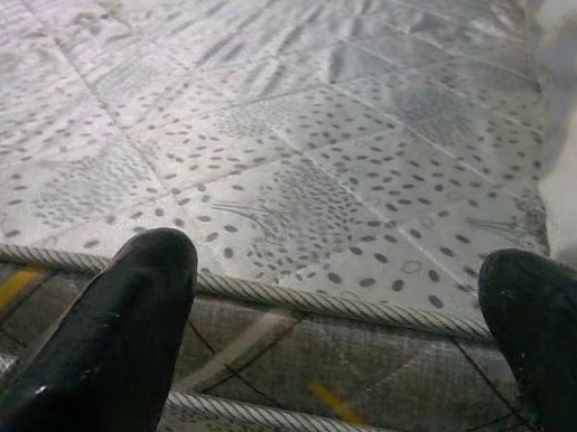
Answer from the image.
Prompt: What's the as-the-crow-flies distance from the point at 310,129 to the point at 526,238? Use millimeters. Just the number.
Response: 190

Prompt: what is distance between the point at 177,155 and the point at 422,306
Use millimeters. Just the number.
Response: 218

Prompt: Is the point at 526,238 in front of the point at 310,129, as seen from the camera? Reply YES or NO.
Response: YES.

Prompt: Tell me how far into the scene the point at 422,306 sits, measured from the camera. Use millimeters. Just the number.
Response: 227

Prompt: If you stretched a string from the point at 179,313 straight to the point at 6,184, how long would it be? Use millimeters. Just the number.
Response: 300

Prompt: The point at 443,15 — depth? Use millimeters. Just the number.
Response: 663

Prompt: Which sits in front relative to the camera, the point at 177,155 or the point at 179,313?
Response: point at 179,313

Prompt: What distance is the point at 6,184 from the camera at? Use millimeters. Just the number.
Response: 329

